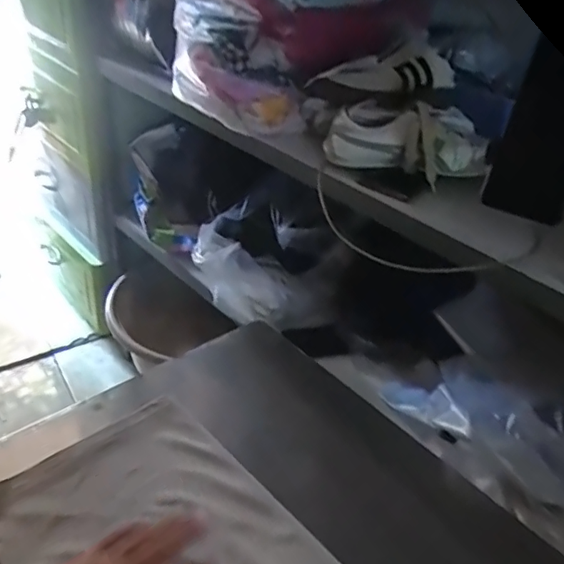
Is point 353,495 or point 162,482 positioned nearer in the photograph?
point 162,482

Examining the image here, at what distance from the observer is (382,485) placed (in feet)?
3.232

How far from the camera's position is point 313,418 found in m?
0.987

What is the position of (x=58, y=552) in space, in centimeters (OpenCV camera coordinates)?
(-23.1, 28.1, 56.8)

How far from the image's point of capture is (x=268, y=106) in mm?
832

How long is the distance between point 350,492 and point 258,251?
49.0 centimetres

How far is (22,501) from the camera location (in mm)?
616

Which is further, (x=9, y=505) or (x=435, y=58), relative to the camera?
(x=435, y=58)

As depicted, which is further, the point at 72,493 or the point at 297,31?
the point at 297,31

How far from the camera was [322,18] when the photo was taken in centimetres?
76.8

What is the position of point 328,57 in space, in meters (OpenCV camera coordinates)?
(0.069, -0.333, 0.811)

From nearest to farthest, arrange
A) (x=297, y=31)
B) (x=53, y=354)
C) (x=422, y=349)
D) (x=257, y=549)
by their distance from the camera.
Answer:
(x=257, y=549) < (x=297, y=31) < (x=422, y=349) < (x=53, y=354)

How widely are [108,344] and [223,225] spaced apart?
2.712 ft

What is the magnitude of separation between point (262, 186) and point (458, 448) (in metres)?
0.612

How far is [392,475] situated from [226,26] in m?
0.807

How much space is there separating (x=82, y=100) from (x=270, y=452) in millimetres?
879

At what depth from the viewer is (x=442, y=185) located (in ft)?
2.427

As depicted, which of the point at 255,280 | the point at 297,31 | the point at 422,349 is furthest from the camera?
the point at 255,280

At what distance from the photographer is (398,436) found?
3.279 feet

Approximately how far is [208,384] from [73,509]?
1.094ft

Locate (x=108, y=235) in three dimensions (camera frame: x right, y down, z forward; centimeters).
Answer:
(-49.0, -13.2, 154.8)

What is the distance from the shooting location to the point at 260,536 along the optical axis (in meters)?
0.603

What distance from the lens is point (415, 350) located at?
953 mm
